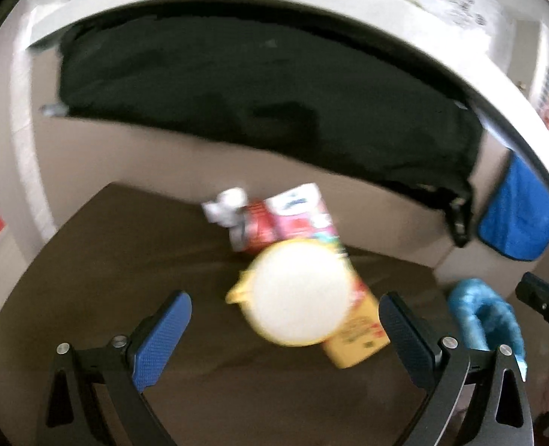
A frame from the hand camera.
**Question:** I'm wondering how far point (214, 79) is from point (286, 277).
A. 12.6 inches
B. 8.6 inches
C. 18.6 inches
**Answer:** B.

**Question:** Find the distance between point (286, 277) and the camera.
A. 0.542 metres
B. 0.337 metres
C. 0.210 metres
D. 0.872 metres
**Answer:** C.

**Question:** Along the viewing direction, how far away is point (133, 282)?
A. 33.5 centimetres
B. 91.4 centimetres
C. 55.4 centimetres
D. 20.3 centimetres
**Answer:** D.

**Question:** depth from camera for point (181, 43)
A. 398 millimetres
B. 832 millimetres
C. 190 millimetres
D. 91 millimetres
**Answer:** C.

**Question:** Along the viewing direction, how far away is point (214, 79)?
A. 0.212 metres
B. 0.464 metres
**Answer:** A.

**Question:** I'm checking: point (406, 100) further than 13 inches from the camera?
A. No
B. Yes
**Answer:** A.

